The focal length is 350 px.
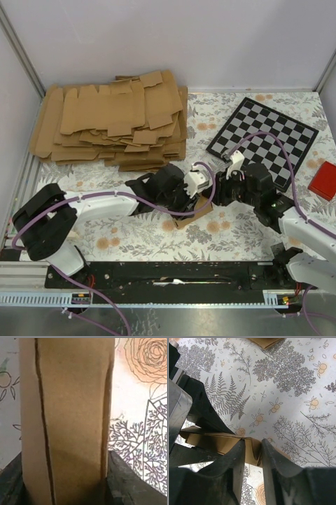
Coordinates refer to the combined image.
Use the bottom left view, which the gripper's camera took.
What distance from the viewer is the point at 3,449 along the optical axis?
191 mm

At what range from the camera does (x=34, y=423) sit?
0.099 metres

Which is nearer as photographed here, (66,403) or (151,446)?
(66,403)

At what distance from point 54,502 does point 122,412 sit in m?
0.112

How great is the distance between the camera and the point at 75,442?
0.100 metres

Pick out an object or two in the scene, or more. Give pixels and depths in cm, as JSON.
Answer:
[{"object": "box", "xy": [68, 393], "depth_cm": 9.7}]

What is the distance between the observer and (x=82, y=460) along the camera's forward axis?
0.333 feet

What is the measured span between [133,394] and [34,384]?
0.385 feet

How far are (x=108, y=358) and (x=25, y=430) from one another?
3.2 cm

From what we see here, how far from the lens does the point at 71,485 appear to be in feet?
0.333

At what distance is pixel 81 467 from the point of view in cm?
10.2

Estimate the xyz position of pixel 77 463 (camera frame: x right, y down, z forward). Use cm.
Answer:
(-0.2, 1.2, 10.1)

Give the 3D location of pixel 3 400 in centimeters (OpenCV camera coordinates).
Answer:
(-4.3, -1.1, 18.8)

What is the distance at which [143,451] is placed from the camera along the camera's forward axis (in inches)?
8.28

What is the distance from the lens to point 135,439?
0.683 feet

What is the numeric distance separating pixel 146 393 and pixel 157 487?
0.057m
